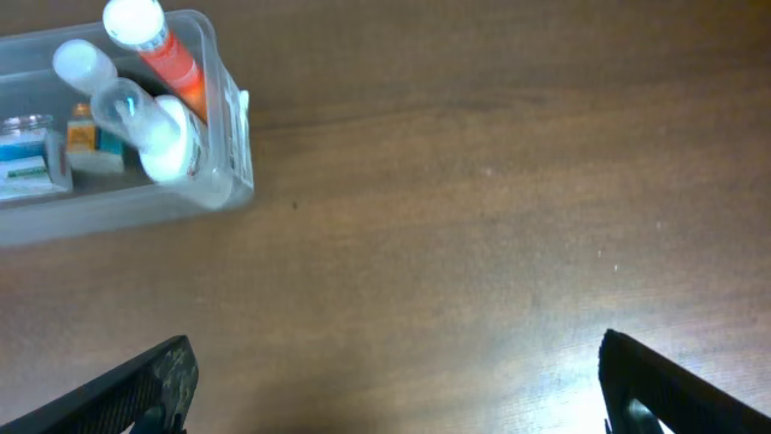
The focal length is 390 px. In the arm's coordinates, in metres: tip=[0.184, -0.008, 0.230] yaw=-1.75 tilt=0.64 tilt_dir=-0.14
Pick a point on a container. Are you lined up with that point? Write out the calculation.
Container: pixel (113, 203)
Going straight down, the gripper lands at: (390, 315)
Error right in the picture ≈ -0.195 m
Error up in the picture ≈ 0.077 m
Picture right, in the arm's axes = (cos(yaw), sin(yaw)) = (cos(-1.75), sin(-1.75)) = (-0.178, -0.984)
Picture up, in the arm's axes = (-sin(yaw), cos(yaw)) = (0.984, -0.178)
Move = error right · picture right + error up · picture up = -0.195 · (-0.178, -0.984) + 0.077 · (0.984, -0.178) = (0.110, 0.178) m
Goal = tip + move = (0.184, -0.008) + (0.110, 0.178) = (0.294, 0.170) m
Distance to move = √(0.110² + 0.178²) = 0.209 m
Lined up (within 0.02 m)? 0.209 ≥ 0.02, so no
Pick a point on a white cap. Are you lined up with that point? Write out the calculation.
White cap: pixel (84, 66)
Going straight down, the gripper lands at: (390, 315)
Error right in the picture ≈ -0.201 m
Error up in the picture ≈ 0.160 m
Picture right, in the arm's axes = (cos(yaw), sin(yaw)) = (cos(-1.75), sin(-1.75)) = (-0.178, -0.984)
Picture up, in the arm's axes = (-sin(yaw), cos(yaw)) = (0.984, -0.178)
Move = error right · picture right + error up · picture up = -0.201 · (-0.178, -0.984) + 0.160 · (0.984, -0.178) = (0.193, 0.169) m
Goal = tip + move = (0.184, -0.008) + (0.193, 0.169) = (0.377, 0.161) m
Distance to move = √(0.193² + 0.169²) = 0.257 m
Lined up (within 0.02 m)? 0.257 ≥ 0.02, so no
